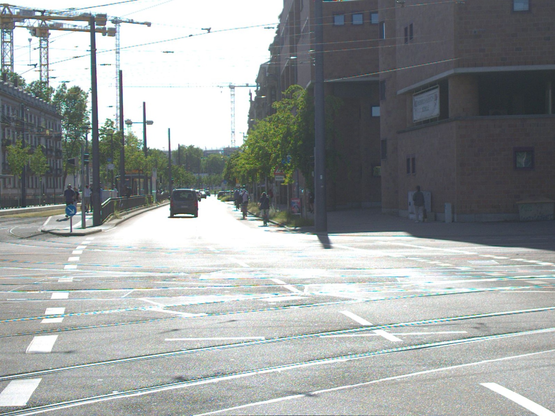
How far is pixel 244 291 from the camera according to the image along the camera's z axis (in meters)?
18.4

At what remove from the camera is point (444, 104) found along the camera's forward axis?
5534 cm

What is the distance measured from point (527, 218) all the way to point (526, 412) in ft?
141

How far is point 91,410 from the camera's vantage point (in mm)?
8877

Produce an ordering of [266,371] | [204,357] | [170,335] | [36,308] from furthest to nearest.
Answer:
1. [36,308]
2. [170,335]
3. [204,357]
4. [266,371]

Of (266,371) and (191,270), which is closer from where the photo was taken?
(266,371)

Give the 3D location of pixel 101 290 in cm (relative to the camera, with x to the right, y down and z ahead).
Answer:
(-281, 131, 1904)

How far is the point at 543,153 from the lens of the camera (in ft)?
165

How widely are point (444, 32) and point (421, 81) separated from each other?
5.27 m

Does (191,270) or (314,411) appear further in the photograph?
(191,270)

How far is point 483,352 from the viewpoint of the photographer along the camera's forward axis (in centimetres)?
1114

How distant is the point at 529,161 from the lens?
50.5 meters

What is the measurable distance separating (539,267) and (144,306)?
854cm

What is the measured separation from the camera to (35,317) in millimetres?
15347

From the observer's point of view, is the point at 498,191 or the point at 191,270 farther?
the point at 498,191

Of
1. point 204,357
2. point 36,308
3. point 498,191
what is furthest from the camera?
point 498,191

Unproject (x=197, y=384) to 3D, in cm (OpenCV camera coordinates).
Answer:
(-67, 147, 999)

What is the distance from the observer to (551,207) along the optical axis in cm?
4873

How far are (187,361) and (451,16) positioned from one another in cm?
4384

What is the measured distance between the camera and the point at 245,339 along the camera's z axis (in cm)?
1266

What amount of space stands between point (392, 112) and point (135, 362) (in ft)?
186

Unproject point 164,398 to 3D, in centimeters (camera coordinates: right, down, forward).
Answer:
(-87, 146, 920)

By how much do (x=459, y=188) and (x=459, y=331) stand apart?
39.8 meters
